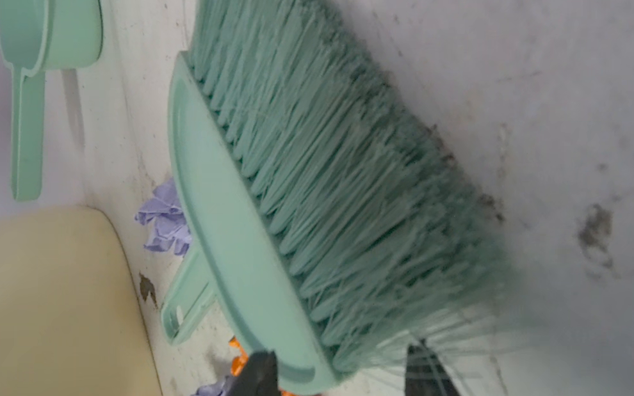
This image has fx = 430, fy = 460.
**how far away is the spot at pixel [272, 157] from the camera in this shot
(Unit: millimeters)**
131 mm

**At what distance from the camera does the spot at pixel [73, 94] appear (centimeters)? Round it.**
32 cm

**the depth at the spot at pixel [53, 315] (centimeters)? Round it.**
30 cm

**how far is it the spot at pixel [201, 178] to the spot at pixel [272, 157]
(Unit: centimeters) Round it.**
5 cm

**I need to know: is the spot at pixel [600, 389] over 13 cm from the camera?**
No

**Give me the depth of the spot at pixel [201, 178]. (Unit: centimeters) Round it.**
17 cm

